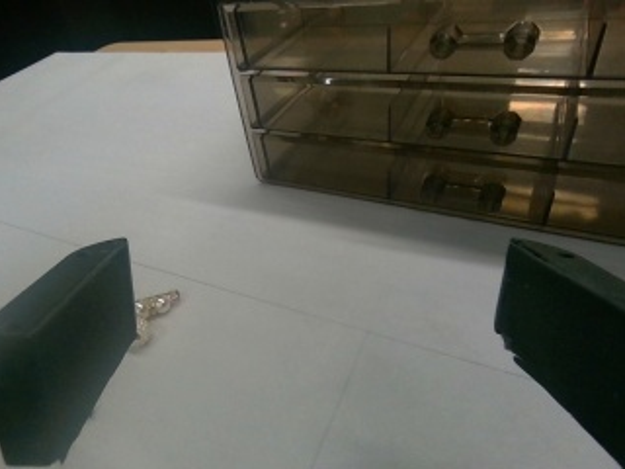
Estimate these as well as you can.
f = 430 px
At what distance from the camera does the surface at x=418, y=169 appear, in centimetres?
20.8 cm
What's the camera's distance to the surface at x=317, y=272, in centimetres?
20.0 cm
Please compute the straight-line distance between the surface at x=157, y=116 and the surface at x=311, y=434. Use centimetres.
30.7 cm
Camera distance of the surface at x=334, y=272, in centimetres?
19.9 cm
